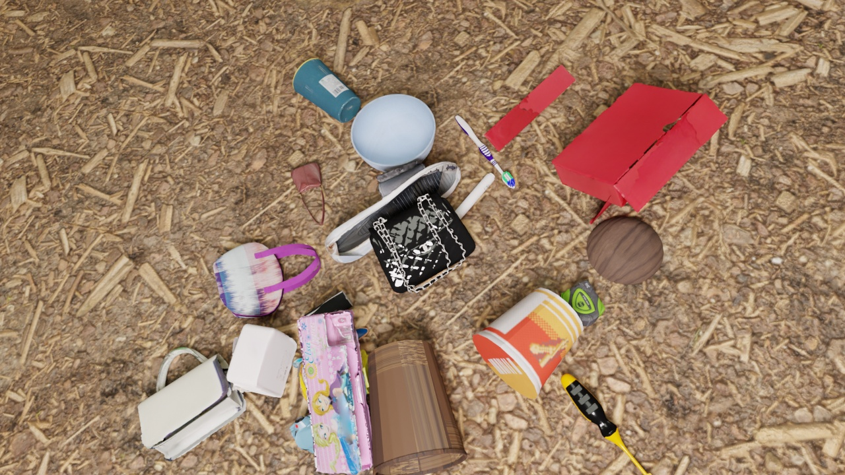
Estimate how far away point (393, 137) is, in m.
1.050
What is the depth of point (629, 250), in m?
0.950
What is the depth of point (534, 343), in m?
0.833
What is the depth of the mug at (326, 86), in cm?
115.7
